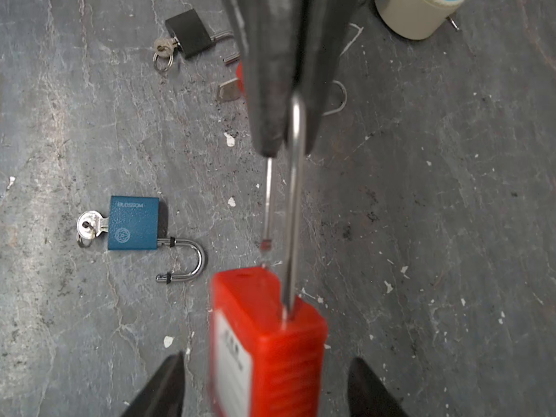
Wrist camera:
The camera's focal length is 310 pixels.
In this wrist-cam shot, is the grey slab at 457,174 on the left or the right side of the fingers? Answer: right
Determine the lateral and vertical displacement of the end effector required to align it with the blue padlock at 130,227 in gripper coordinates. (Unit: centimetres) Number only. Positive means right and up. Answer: [-9.7, -3.6]
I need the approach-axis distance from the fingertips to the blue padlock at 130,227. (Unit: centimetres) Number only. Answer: 13.3
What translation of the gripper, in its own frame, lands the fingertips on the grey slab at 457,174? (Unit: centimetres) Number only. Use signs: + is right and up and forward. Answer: [21.6, -5.0, 25.1]
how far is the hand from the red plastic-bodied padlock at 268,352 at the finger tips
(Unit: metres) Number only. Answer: 0.024
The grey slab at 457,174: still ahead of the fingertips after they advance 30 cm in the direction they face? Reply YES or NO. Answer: NO
